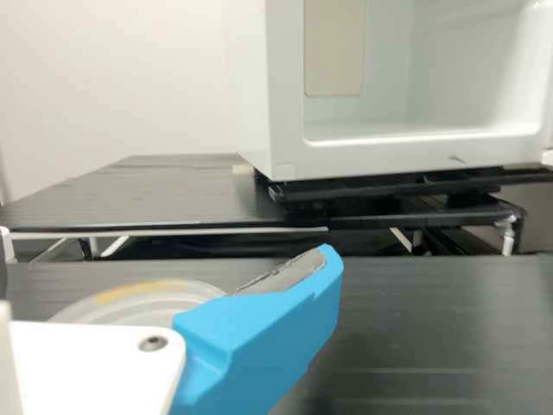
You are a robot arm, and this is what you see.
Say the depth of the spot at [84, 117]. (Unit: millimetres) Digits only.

918

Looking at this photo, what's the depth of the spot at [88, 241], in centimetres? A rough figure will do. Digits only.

40

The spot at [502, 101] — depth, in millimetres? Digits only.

464

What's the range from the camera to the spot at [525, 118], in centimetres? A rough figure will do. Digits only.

43

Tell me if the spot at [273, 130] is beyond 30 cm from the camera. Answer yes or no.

Yes

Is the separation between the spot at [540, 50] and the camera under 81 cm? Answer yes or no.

Yes

